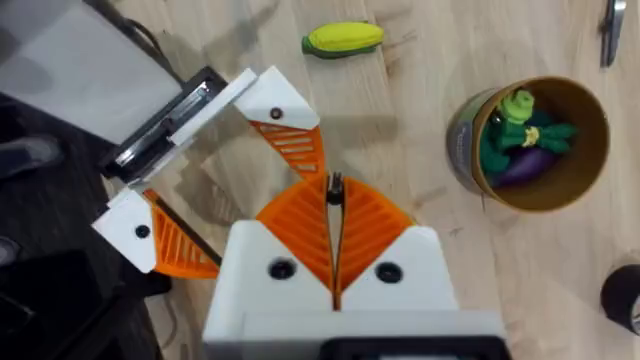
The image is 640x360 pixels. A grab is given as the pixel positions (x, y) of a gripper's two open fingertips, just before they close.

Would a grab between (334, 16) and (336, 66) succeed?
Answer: Yes

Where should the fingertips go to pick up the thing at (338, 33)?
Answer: [[339, 15], [342, 66]]

